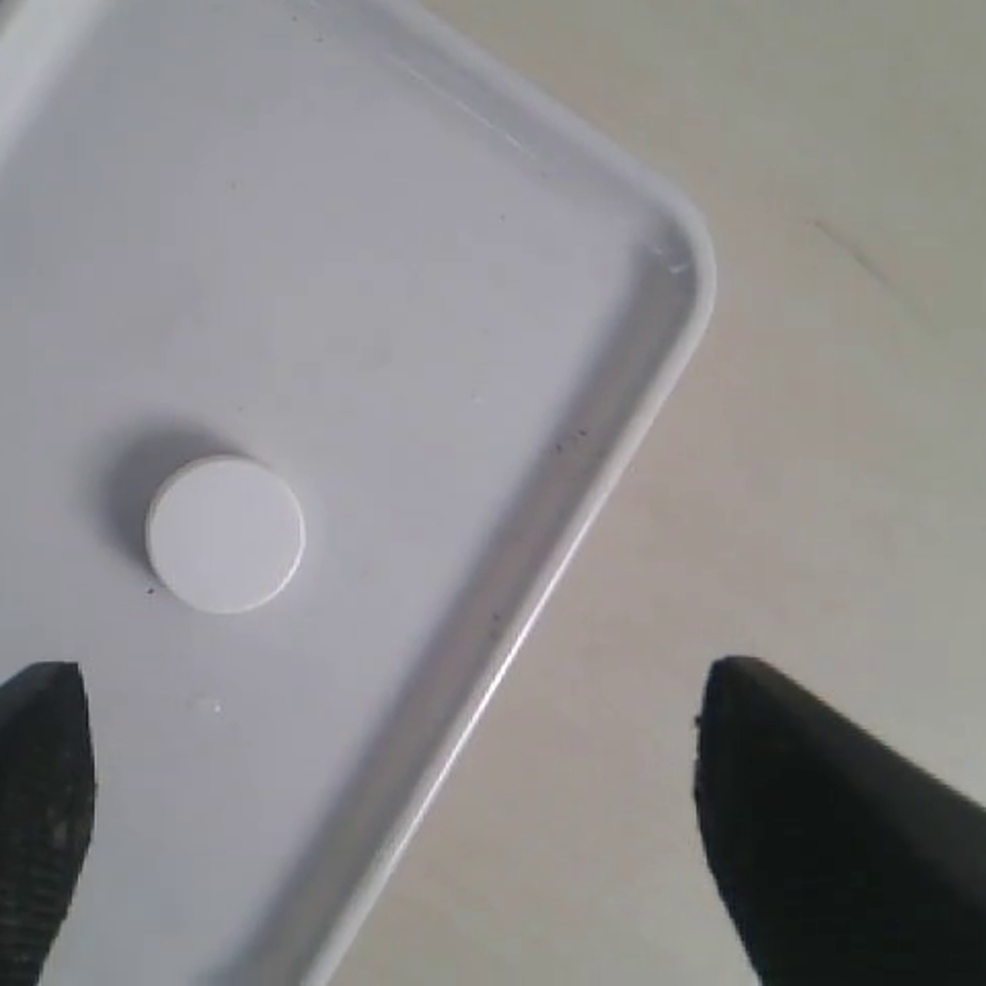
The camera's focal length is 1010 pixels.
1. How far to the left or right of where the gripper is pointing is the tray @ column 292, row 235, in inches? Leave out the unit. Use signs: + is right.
-1.0
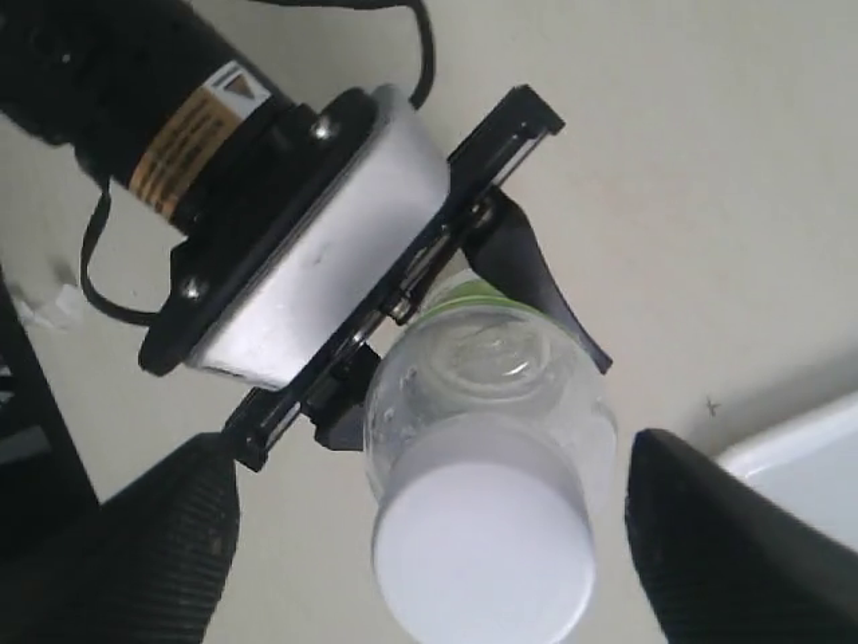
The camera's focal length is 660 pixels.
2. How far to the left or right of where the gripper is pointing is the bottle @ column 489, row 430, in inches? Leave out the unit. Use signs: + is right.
0.4
